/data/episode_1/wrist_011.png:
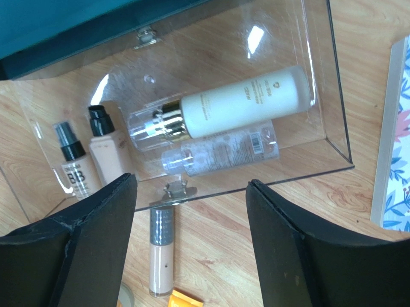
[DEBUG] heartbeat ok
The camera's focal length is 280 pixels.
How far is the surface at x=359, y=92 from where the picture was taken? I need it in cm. 31.6 cm
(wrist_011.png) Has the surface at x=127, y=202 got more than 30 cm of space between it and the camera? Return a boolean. false
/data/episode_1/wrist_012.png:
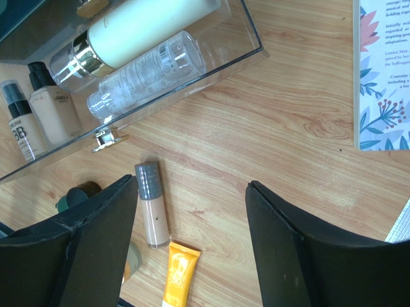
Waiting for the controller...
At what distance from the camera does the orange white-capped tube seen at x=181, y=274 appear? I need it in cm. 37.9 cm
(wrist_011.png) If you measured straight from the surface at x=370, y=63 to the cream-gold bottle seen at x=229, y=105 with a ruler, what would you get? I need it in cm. 18.3 cm
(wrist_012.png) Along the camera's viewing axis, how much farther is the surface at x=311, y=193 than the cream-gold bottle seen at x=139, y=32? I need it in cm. 7.9 cm
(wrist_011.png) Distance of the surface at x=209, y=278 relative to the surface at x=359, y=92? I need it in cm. 29.1 cm
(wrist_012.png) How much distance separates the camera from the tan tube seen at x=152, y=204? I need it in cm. 35.9 cm
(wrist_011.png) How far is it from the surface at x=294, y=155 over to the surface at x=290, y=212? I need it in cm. 24.8 cm
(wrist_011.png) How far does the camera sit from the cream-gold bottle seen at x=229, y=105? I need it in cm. 24.7 cm
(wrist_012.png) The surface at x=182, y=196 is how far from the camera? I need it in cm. 37.4 cm
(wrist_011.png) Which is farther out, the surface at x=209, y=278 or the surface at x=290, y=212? the surface at x=209, y=278
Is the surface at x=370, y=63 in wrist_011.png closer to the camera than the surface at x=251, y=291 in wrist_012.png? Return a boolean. true
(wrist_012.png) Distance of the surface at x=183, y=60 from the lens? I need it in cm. 24.8 cm
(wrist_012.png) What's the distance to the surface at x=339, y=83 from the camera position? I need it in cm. 29.1 cm
